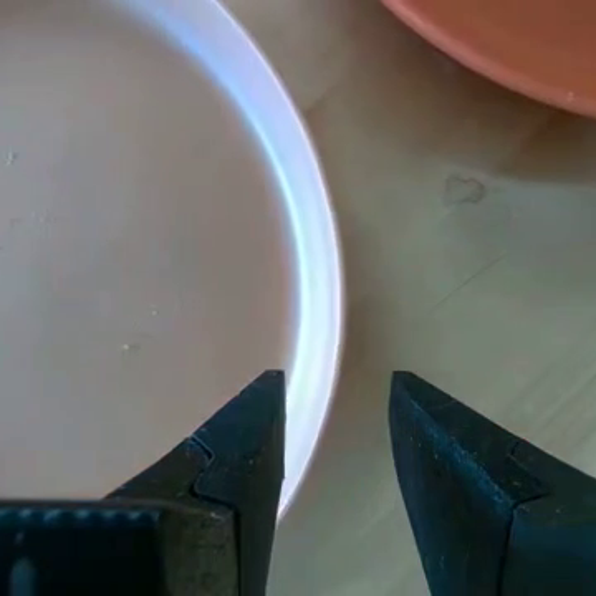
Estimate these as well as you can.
| L/R of the pale pinkish plate near <10, 249> w.r.t. gripper | Left. |
| the pale pinkish plate near <10, 249> above/below tool axis (wrist cam) | Up by 0.8 inches. |
